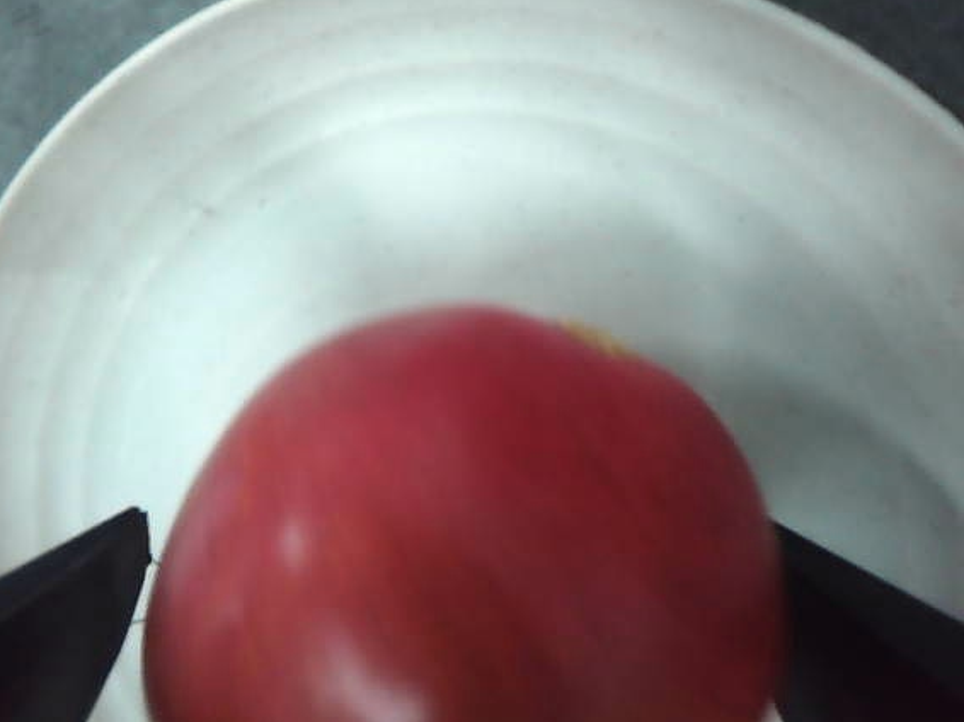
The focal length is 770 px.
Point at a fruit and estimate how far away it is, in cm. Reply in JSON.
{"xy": [476, 535], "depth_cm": 7.3}
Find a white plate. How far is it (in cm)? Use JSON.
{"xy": [608, 140], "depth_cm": 11.6}
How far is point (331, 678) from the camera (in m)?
0.070
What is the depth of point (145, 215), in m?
0.134
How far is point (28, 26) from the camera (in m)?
0.154
